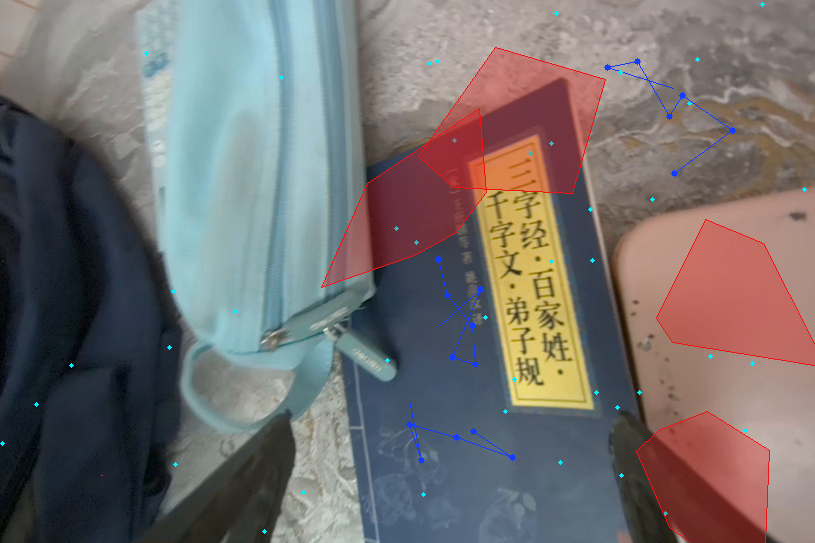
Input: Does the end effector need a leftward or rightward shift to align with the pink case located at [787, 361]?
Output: right
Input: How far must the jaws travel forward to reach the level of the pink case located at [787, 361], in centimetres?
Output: 0.7
